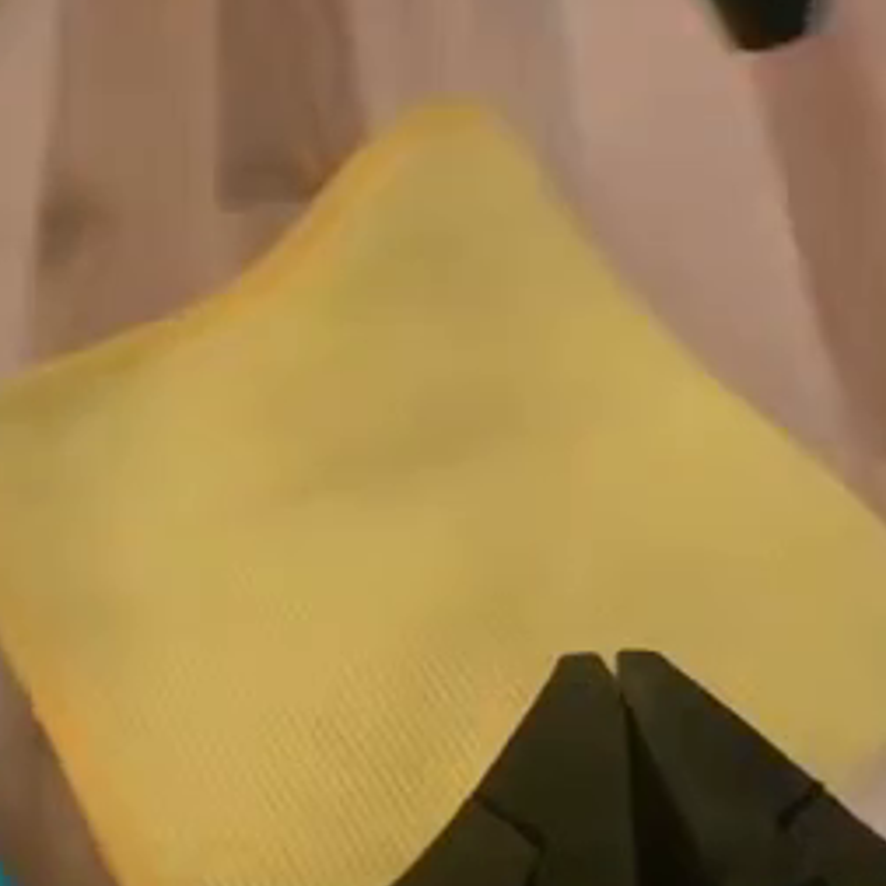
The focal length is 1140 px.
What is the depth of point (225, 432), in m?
0.243
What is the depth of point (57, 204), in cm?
27.2
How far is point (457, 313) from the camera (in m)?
0.252
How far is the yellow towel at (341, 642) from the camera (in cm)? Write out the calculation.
Physical span ≈ 15.3 cm
Edges: (84, 815), (724, 386)
Apparent span = sqrt((724 - 84)^2 + (815 - 386)^2) = 770 px
Depth = focal length * physical span / apparent span = 1140 * 15.3 / 770 = 22.7 cm
